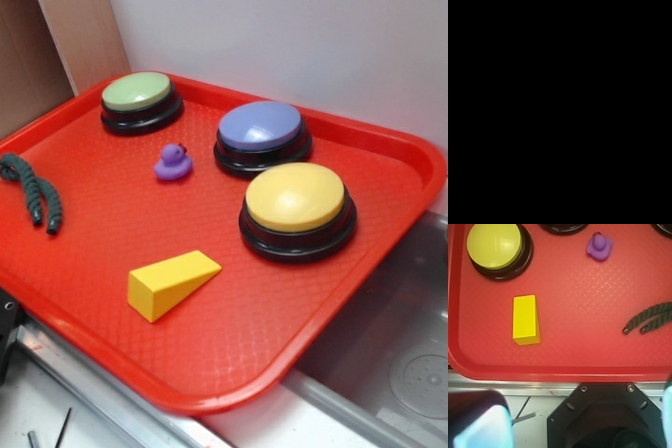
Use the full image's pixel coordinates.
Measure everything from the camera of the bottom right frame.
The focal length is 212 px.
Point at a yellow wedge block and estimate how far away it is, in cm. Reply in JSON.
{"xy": [526, 320], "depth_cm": 26.1}
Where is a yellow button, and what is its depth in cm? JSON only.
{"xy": [494, 242], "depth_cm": 24.7}
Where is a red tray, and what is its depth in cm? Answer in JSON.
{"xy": [588, 356], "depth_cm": 27.9}
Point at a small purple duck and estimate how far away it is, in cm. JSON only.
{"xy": [600, 246], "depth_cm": 27.2}
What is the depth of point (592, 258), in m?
0.286
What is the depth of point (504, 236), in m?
0.248
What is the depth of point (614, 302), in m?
0.284
